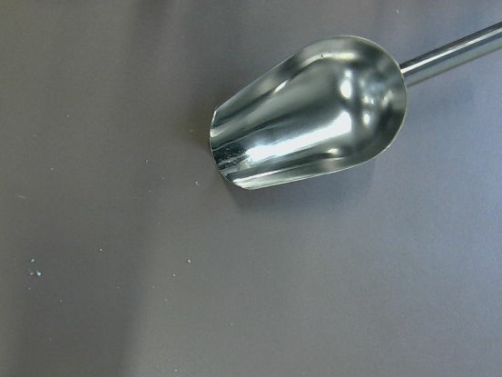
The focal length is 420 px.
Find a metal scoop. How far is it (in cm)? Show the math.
Location: (310, 110)
Endpoints: (343, 36), (373, 156)
Size in the image = √((373 − 343)² + (156 − 36)²) = 124 px
Real size ≈ 9.1 cm
Depth = focal length × real size ÷ size in the image = 420 × 9.1 ÷ 124 = 30.8 cm
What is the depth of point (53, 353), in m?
0.326
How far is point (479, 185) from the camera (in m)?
0.351
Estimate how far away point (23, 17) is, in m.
0.336
